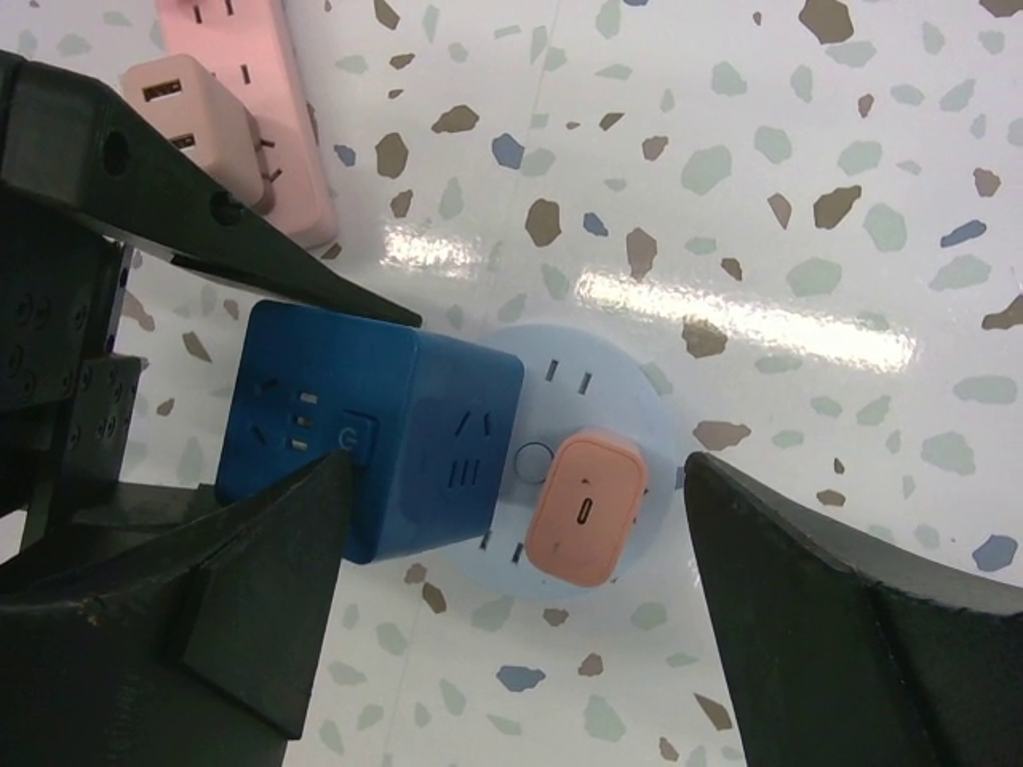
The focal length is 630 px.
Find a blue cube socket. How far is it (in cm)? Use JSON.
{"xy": [421, 403], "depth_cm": 15.7}
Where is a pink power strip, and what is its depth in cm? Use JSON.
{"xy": [240, 39], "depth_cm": 24.1}
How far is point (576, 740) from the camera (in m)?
0.255
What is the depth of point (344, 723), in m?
0.271
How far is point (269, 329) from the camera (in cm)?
16.6
